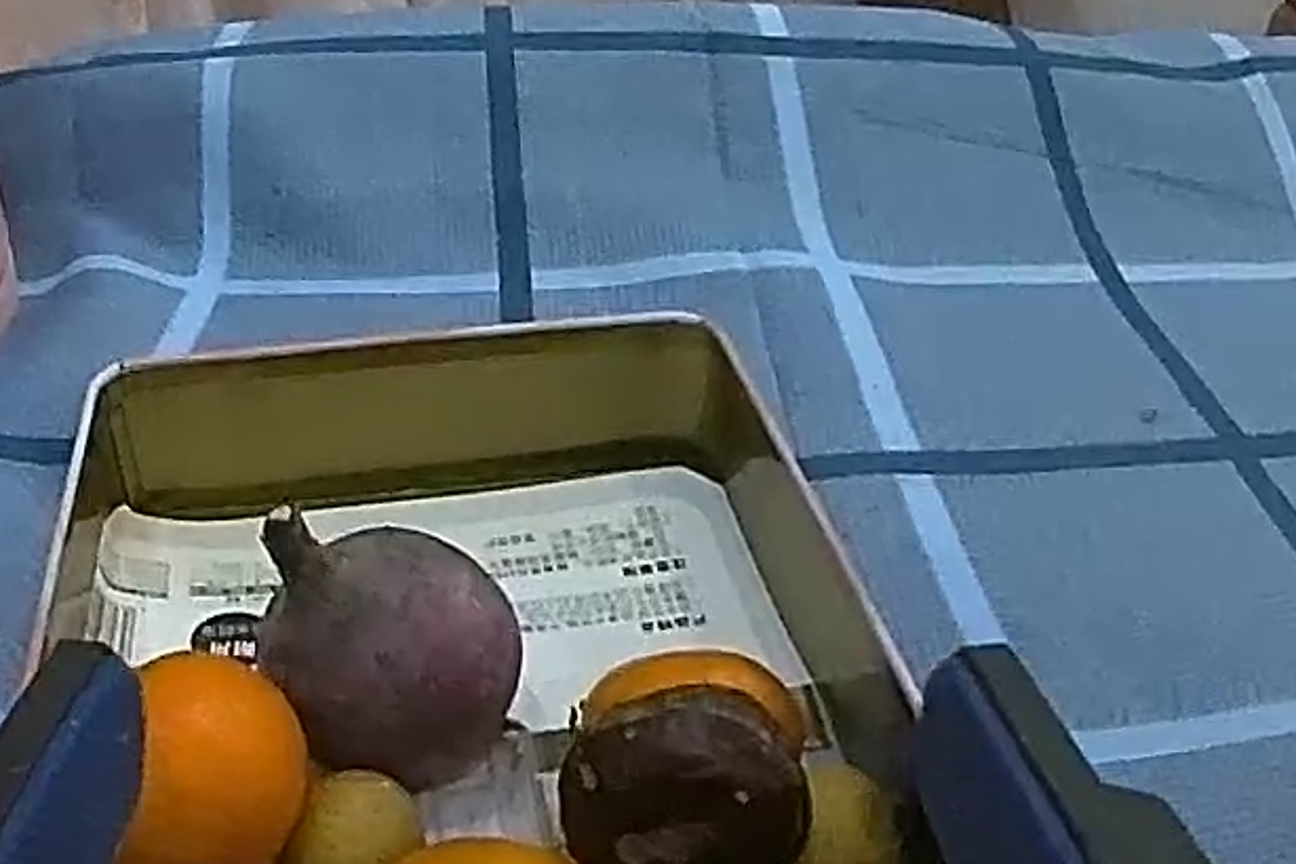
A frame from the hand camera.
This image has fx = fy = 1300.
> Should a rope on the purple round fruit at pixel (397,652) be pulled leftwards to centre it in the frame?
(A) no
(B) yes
A
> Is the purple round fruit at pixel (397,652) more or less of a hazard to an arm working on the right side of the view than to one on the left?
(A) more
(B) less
B
